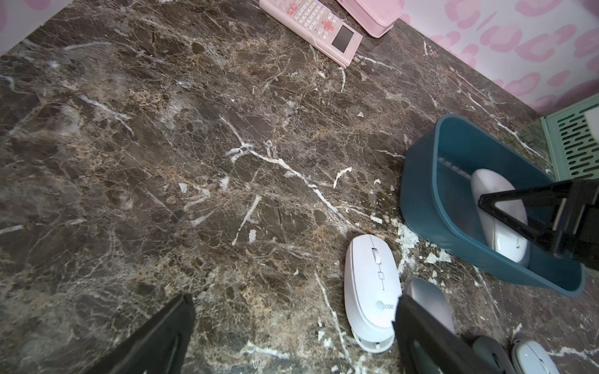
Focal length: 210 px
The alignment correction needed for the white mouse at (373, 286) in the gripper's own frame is 0.081 m right and 0.090 m down.
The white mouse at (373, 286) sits 0.210 m from the camera.
